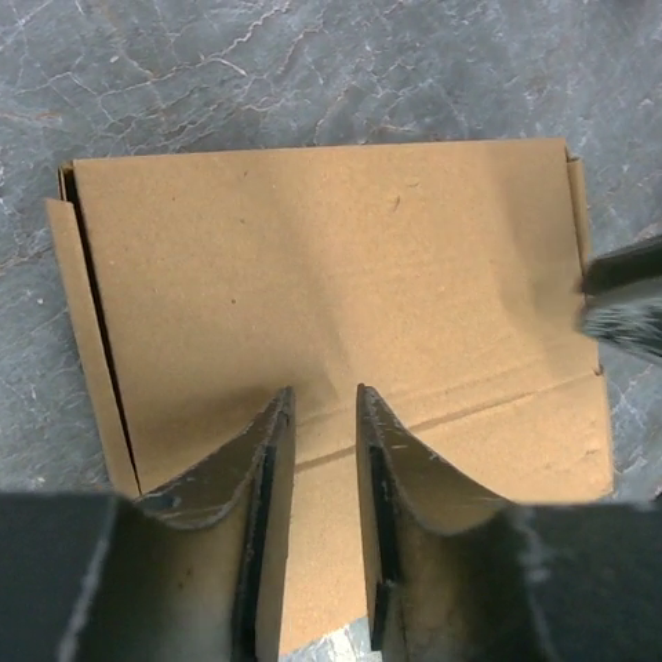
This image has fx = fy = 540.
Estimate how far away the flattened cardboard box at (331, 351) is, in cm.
16.2
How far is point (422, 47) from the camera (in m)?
0.233
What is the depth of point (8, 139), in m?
0.163
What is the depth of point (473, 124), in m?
0.248
